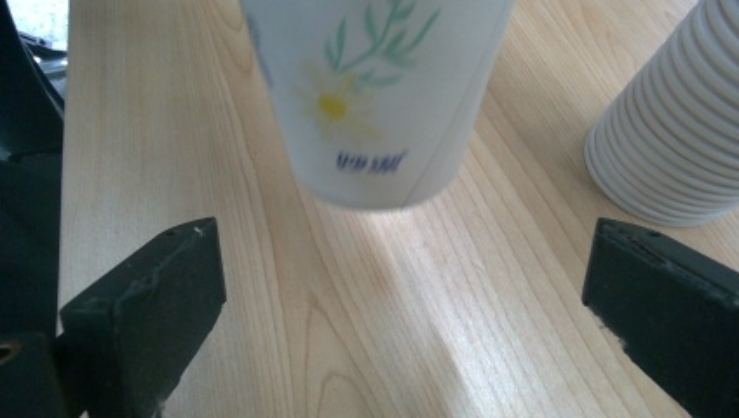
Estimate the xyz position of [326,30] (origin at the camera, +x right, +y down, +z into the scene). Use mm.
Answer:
(-7, -31, 66)

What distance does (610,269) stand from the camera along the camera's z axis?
0.082 meters

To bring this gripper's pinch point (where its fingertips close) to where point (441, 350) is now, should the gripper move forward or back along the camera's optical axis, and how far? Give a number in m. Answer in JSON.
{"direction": "forward", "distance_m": 0.039}

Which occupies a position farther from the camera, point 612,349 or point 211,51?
point 211,51

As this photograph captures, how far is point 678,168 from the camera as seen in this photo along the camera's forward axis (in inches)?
6.05

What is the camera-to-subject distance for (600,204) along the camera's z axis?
0.612ft

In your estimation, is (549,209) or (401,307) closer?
(401,307)

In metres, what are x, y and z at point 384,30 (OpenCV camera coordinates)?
(0.003, -0.031, 0.065)

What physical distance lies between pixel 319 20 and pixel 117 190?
0.535 ft

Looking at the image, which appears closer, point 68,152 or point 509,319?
point 509,319

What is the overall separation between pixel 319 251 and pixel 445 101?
107mm

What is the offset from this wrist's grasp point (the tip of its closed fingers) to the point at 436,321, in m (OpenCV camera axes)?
(0.019, 0.040, 0.045)

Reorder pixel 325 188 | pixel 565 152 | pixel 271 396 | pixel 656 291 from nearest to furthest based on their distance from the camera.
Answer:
pixel 656 291, pixel 325 188, pixel 271 396, pixel 565 152

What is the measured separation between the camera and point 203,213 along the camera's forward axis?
0.579ft

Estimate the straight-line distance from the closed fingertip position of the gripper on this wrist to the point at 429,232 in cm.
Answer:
6.7

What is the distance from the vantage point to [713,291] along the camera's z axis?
0.062m

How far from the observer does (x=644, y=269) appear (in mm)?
73

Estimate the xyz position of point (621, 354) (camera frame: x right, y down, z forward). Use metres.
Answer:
(0.103, 0.060, 0.153)

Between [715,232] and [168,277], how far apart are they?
0.233 meters

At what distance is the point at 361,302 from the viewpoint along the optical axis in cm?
16.0

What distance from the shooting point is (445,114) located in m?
0.082

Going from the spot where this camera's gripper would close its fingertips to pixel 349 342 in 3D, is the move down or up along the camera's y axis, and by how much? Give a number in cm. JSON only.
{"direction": "down", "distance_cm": 4.7}

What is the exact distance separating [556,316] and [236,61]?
217mm

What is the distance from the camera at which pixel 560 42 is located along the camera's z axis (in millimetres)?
244

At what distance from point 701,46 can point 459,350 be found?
0.466 feet

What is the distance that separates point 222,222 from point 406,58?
0.134 m

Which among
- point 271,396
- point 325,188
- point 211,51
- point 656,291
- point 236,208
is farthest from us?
point 211,51
